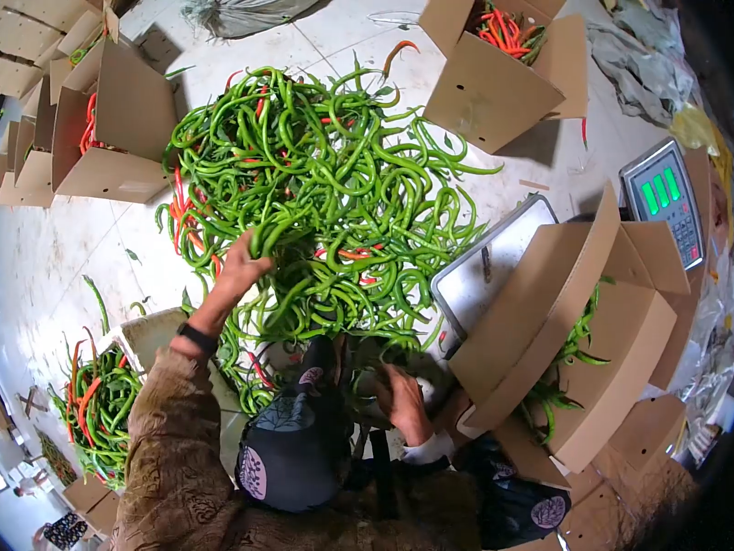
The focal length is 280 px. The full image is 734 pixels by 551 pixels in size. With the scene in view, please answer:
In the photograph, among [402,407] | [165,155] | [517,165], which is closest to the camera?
[402,407]

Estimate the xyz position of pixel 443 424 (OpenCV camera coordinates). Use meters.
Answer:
(0.224, 0.415, 0.693)

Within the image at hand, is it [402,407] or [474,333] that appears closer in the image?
[402,407]

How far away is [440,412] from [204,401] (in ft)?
1.937

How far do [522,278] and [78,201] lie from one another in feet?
4.437

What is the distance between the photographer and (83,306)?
0.658 metres

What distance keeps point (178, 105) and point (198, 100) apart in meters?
0.073

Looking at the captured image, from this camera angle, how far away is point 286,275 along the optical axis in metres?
0.582

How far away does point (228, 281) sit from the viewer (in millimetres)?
381

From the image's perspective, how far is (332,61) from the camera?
1.852ft

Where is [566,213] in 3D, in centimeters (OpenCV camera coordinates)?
(53.9, -15.3, 60.2)

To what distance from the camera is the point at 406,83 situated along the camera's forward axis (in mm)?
572

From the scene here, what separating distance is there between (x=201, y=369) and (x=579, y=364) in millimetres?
651

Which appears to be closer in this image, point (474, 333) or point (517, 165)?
point (474, 333)

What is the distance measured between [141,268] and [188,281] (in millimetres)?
191

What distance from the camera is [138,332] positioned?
442 mm

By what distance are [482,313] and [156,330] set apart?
70.2cm

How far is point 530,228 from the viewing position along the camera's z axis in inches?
20.47

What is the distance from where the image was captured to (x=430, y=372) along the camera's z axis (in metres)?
0.656

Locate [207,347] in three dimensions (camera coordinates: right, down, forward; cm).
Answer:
(-22.5, 10.8, 35.2)

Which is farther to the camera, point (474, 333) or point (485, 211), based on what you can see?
point (485, 211)

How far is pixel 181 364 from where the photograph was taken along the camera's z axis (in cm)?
30.2

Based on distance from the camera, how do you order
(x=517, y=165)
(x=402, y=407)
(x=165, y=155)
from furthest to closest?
1. (x=517, y=165)
2. (x=165, y=155)
3. (x=402, y=407)
